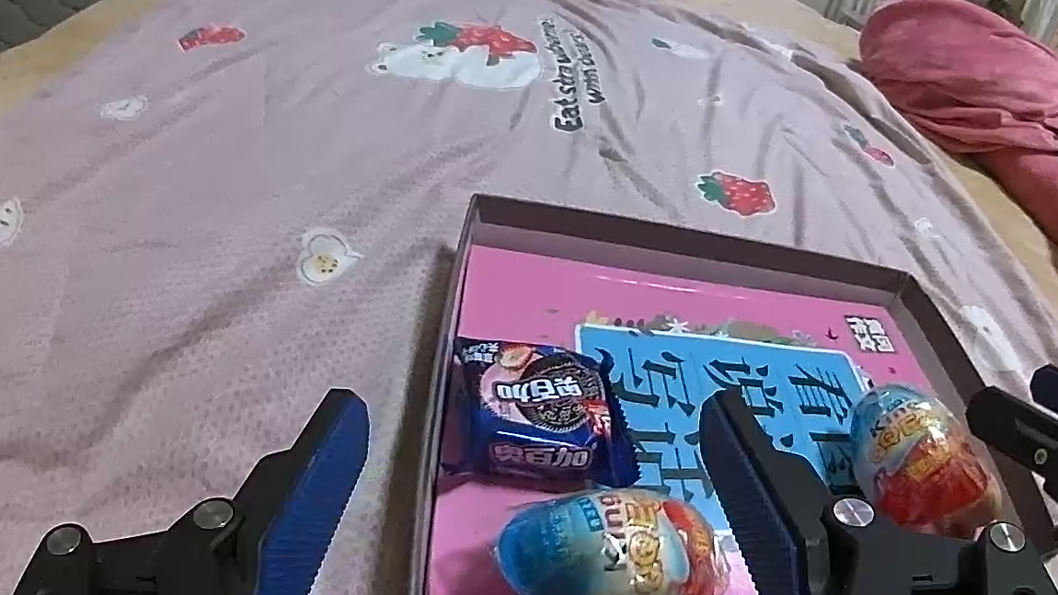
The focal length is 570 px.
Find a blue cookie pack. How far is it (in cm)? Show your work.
Position in the image: (535, 413)
Endpoints: (449, 403), (623, 421)
Size in the image = sqrt((623 - 449)**2 + (421 - 403)**2) = 175 px
True size ~ 6.7 cm
Distance = focal length * true size / size in the image = 570 * 6.7 / 175 = 21.8 cm
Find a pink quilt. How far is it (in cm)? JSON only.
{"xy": [944, 56], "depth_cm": 68.1}
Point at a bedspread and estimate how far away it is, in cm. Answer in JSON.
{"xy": [86, 317], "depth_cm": 19.6}
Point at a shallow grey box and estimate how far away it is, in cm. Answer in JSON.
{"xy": [546, 230], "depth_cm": 31.5}
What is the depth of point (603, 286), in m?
0.307
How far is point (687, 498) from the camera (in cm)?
20.8
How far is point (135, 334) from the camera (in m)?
0.201
